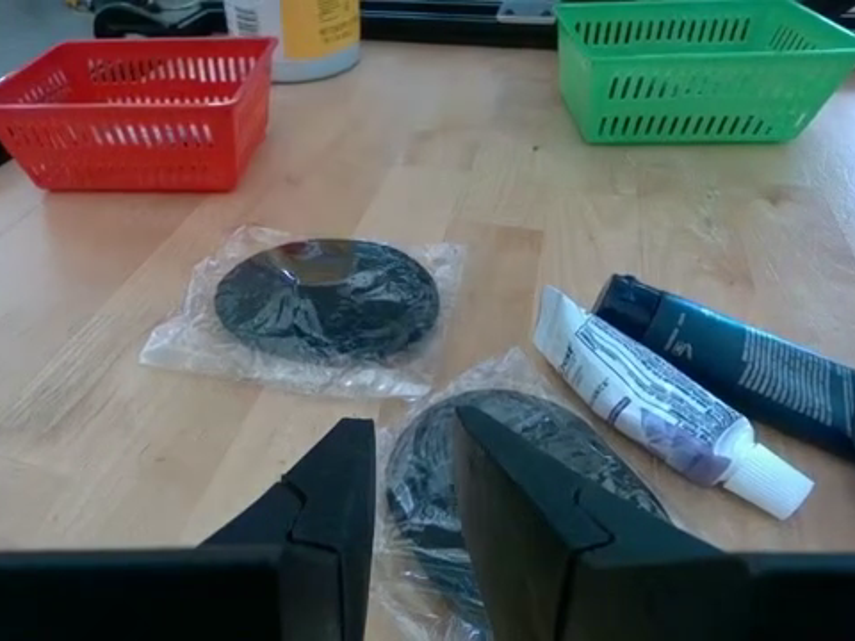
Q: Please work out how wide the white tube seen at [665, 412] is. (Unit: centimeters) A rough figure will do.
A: It measures about 3 centimeters.
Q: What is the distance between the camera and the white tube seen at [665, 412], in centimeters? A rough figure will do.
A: Its depth is about 18 centimeters.
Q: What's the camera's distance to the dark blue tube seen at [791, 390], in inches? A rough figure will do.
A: I'd say 8 inches.
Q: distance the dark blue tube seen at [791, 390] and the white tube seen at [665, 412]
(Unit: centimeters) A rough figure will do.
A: I get 5 centimeters.
